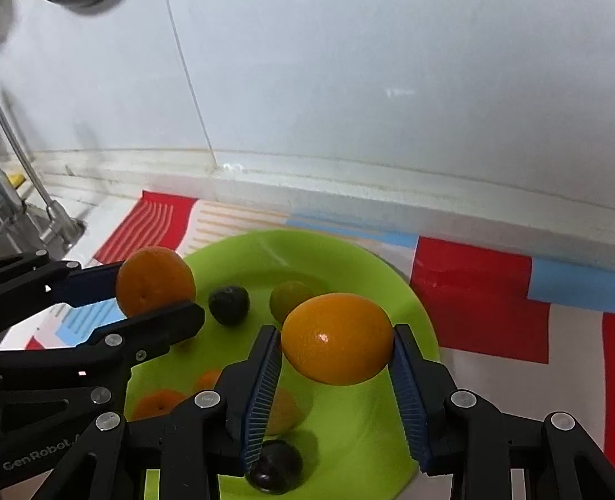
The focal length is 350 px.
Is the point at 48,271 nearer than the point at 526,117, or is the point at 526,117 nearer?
the point at 48,271

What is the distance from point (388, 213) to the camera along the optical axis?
0.242 m

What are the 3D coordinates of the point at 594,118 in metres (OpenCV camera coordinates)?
(0.166, -0.077, 0.138)

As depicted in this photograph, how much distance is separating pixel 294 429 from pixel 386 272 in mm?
113

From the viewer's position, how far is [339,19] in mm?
169

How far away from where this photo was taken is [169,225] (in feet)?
1.027

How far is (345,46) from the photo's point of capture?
180 millimetres

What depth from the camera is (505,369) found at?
0.176m

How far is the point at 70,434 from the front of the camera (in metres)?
0.074

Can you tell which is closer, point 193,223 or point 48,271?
point 48,271

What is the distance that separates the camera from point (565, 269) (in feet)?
0.634

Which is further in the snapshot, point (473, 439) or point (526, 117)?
point (526, 117)

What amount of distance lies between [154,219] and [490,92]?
12.19 inches

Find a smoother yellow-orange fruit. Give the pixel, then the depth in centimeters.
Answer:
[338, 339], 10.1 centimeters

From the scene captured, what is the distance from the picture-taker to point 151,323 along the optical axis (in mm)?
129

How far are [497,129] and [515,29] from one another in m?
0.065

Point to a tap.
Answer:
(3, 170)

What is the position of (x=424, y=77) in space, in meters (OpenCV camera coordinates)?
(0.067, -0.101, 0.175)

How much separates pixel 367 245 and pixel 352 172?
0.180 ft
